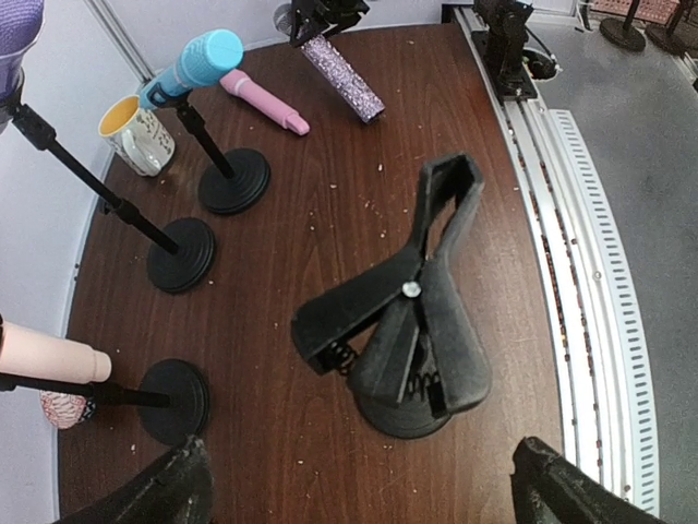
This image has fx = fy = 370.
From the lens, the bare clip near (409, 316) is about 89 millimeters away.
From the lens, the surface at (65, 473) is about 379 millimeters away.
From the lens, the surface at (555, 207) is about 432 millimeters away.
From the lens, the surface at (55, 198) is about 481 millimeters away.
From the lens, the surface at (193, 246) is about 459 millimeters away.
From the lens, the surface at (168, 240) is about 435 millimeters away.
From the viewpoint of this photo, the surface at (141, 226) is 380 millimeters away.
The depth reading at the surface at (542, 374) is 359 millimeters.
